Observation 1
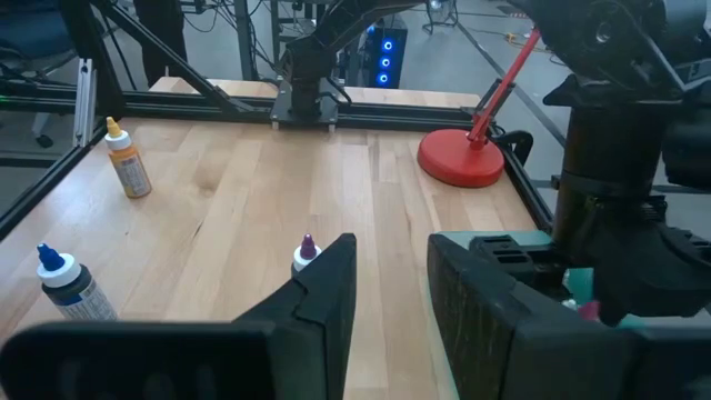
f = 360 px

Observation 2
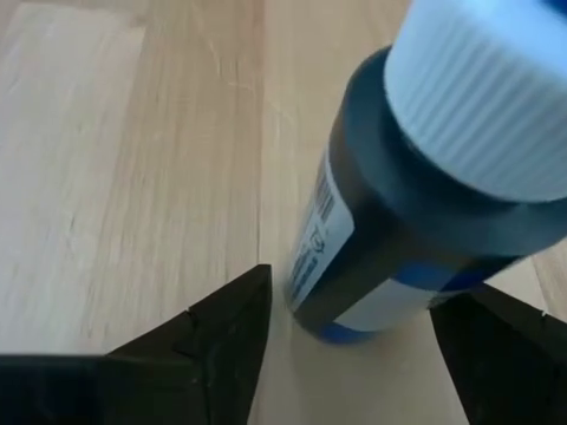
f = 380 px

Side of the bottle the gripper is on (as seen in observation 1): right
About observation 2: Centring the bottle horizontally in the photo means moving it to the left.
